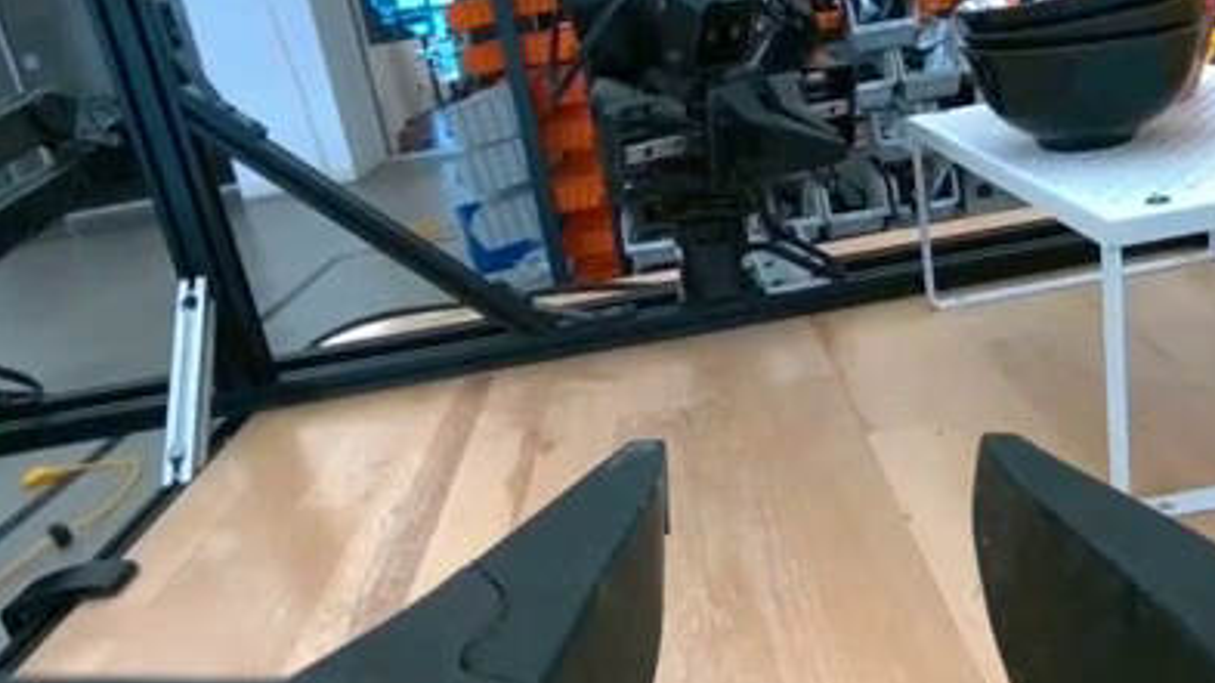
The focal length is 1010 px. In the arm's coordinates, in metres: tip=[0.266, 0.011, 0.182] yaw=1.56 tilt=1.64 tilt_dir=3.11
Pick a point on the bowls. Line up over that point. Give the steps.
Bowls: at (1099, 54)
Where the gripper would land: below the image
Gap right in the image ≈ 0.165 m
Gap up in the image ≈ 0.363 m
Image right, in the arm's axes = (cos(yaw), sin(yaw)) = (cos(1.56), sin(1.56)) = (0.011, 1.000)
Image up, in the arm's axes = (-sin(yaw), cos(yaw)) = (-1.000, 0.011)
Move = gap right × image right + gap up × image up = 0.165 × (0.011, 1.000) + 0.363 × (-1.000, 0.011) = (-0.361, 0.169) m
Goal = tip + move = (0.266, 0.011) + (-0.361, 0.169) = (-0.095, 0.180) m
Length of the move = √((-0.361)² + 0.169²) = 0.399 m
Lined up to begin with (within 0.02 m)? 0.399 ≥ 0.02, so no
